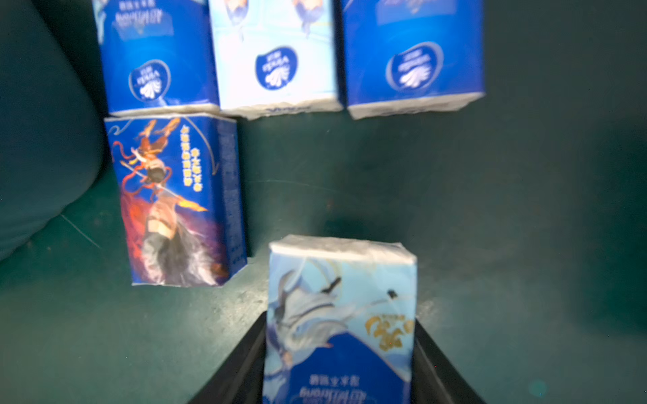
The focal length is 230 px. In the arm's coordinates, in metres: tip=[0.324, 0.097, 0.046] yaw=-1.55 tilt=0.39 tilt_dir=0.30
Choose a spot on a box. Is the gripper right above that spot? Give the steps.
Box: pixel (174, 153)
Going straight down, the gripper lands at: (326, 329)
Error right in the picture: about -0.070 m
Error up in the picture: about 0.068 m
Picture right, in the arm's axes = (cos(yaw), sin(yaw)) = (cos(-1.55), sin(-1.55)) = (0.021, -1.000)
Picture up, in the arm's axes = (-sin(yaw), cos(yaw)) = (1.000, 0.021)
Move = error right * picture right + error up * picture up = -0.070 * (0.021, -1.000) + 0.068 * (1.000, 0.021) = (0.067, 0.071) m
Goal = tip + move = (0.324, 0.097) + (0.067, 0.071) = (0.391, 0.168) m
Distance to move = sqrt(0.067^2 + 0.071^2) = 0.098 m
Lined up (within 0.02 m)? 0.098 >= 0.02, so no
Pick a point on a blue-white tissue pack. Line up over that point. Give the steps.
Blue-white tissue pack: pixel (342, 283)
Going straight down, the gripper lands at: (326, 329)
Error right in the picture: about 0.008 m
Error up in the picture: about 0.028 m
Picture right, in the arm's axes = (cos(yaw), sin(yaw)) = (cos(-1.55), sin(-1.55)) = (0.021, -1.000)
Picture up, in the arm's axes = (-sin(yaw), cos(yaw)) = (1.000, 0.021)
Move = error right * picture right + error up * picture up = 0.008 * (0.021, -1.000) + 0.028 * (1.000, 0.021) = (0.028, -0.007) m
Goal = tip + move = (0.324, 0.097) + (0.028, -0.007) = (0.352, 0.090) m
Distance to move = sqrt(0.028^2 + (-0.007)^2) = 0.029 m
Lined up before the move (within 0.02 m)? 0.029 >= 0.02, so no
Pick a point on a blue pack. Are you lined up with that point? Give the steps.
Blue pack: pixel (153, 35)
Going straight down, the gripper lands at: (326, 329)
Error right in the picture: about -0.076 m
Error up in the picture: about 0.114 m
Picture right, in the arm's axes = (cos(yaw), sin(yaw)) = (cos(-1.55), sin(-1.55)) = (0.021, -1.000)
Picture up, in the arm's axes = (-sin(yaw), cos(yaw)) = (1.000, 0.021)
Move = error right * picture right + error up * picture up = -0.076 * (0.021, -1.000) + 0.114 * (1.000, 0.021) = (0.112, 0.078) m
Goal = tip + move = (0.324, 0.097) + (0.112, 0.078) = (0.436, 0.175) m
Distance to move = sqrt(0.112^2 + 0.078^2) = 0.136 m
Lined up (within 0.02 m)? 0.136 >= 0.02, so no
